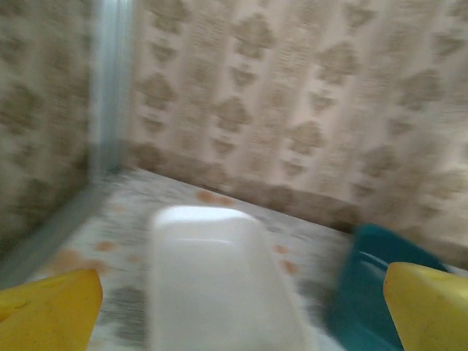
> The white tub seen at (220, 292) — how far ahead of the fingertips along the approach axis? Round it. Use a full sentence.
For the fingertips to be even with the white tub seen at (220, 292), the arm must advance 21 cm.
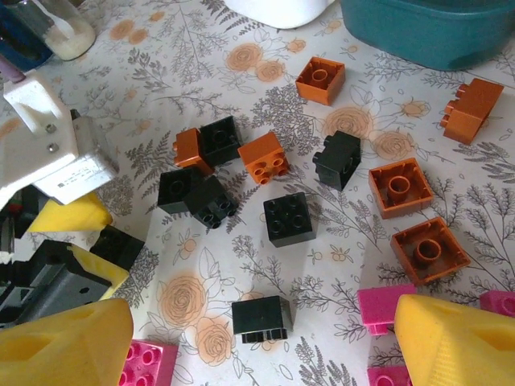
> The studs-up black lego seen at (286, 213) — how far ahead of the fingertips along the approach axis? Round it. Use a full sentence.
For the fingertips to be even with the studs-up black lego seen at (286, 213), the arm must advance 13 cm.
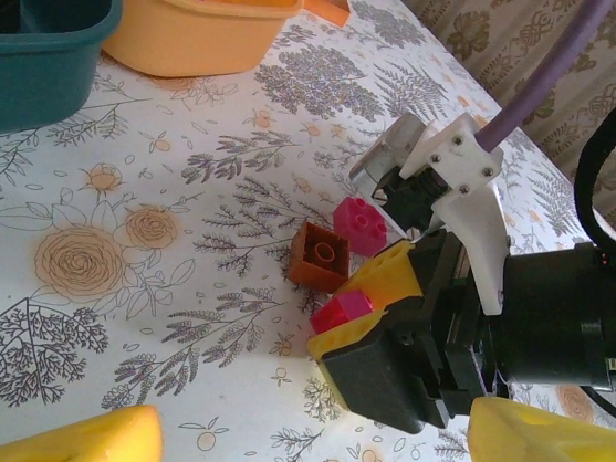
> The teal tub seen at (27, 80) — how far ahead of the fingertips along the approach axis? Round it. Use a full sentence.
For the fingertips to be even with the teal tub seen at (27, 80), the arm must advance 14 cm.
